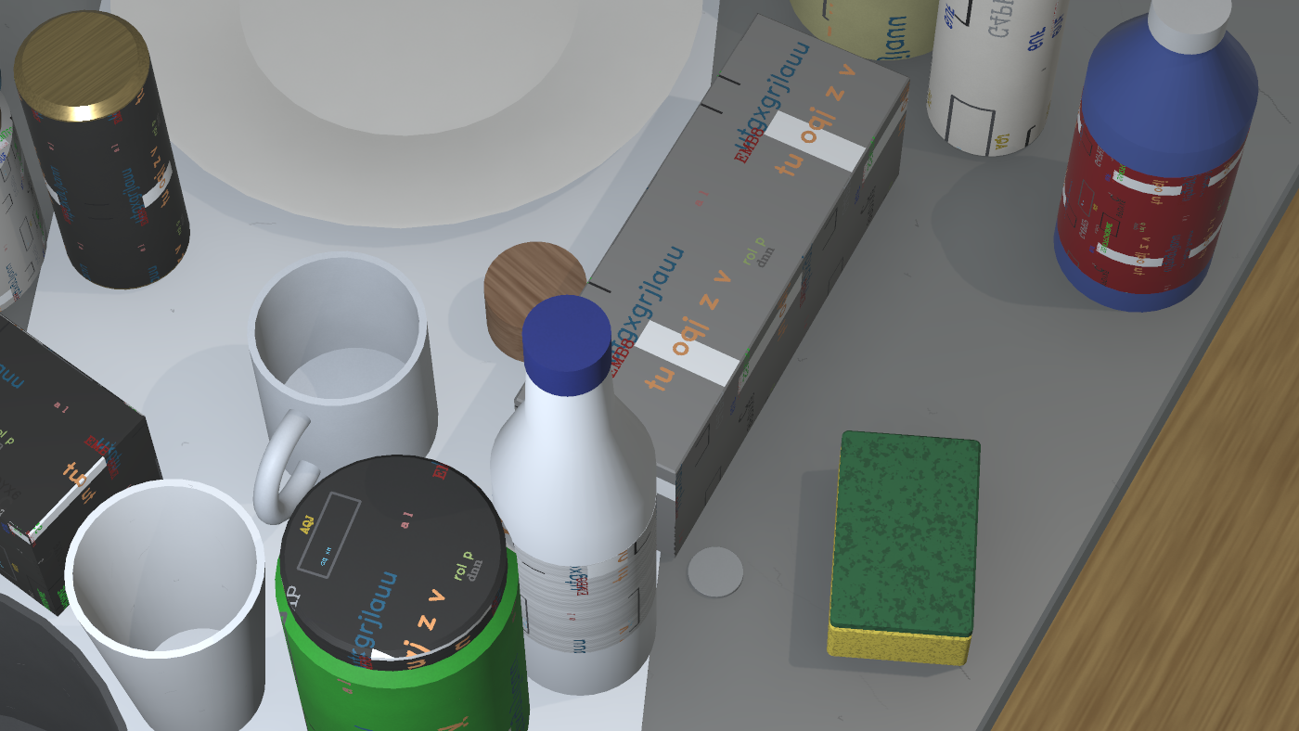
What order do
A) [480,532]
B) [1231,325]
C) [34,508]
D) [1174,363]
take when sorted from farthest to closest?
1. [1231,325]
2. [1174,363]
3. [34,508]
4. [480,532]

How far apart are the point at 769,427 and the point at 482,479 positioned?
4.73 inches

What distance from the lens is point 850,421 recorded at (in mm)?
1320

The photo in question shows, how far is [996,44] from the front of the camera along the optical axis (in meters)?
1.308

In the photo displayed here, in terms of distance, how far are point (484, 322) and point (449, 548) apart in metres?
0.231

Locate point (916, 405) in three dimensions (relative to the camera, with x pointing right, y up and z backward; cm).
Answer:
(11.0, -1.7, -132.3)

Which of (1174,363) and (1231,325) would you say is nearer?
(1174,363)

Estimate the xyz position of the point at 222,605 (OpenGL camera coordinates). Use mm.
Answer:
(-167, -94, -1250)

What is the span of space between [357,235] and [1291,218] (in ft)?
3.338

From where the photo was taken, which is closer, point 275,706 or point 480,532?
point 480,532

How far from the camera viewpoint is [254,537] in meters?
1.175

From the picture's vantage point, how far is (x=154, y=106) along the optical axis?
4.151ft

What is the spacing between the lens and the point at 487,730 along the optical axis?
3.888 ft

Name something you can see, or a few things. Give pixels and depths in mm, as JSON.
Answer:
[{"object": "cup", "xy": [173, 597], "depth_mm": 1246}, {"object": "sponge", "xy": [905, 548], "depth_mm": 1253}]

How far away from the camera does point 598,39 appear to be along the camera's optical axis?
1404 millimetres

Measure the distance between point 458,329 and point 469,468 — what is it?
6.6cm

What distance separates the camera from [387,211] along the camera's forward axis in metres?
1.351

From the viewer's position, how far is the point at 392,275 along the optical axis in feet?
4.158
